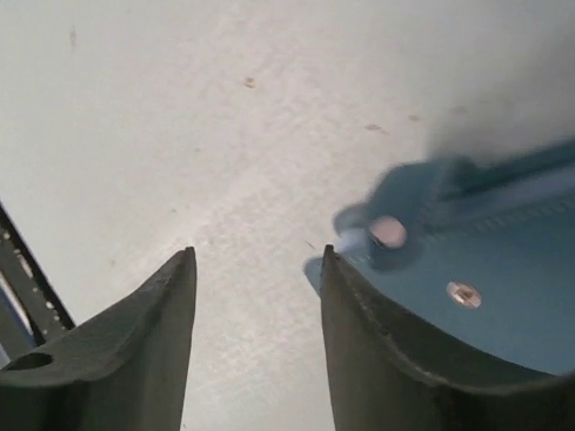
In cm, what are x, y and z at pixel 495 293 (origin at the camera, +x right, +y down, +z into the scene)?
(6.4, 2.4, 16.0)

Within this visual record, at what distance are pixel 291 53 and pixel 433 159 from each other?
68mm

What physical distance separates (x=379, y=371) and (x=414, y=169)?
107 millimetres

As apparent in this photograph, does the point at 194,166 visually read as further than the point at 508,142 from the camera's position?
Yes

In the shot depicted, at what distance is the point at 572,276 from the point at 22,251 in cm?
36.3

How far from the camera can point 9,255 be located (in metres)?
0.385

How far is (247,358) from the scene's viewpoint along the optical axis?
0.275 metres

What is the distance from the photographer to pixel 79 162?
296 mm

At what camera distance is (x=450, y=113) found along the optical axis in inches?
6.81

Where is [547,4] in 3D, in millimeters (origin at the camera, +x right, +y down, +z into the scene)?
(75, -61, 147)

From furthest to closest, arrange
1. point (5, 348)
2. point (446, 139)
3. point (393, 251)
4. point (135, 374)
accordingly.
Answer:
point (5, 348), point (446, 139), point (393, 251), point (135, 374)

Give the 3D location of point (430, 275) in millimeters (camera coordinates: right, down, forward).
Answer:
(46, 19, 168)

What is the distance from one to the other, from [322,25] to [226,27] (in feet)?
0.149

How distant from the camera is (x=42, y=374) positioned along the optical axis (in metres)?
0.062

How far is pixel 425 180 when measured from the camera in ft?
0.538

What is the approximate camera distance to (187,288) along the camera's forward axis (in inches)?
5.05

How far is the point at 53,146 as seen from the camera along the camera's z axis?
305 millimetres

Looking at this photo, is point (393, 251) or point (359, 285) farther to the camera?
point (393, 251)

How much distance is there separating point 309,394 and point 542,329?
0.132m

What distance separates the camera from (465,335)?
173 millimetres

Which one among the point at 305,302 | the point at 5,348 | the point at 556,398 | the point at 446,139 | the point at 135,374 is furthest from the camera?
the point at 5,348

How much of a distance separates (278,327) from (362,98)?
0.405 ft

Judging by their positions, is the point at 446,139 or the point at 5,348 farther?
the point at 5,348
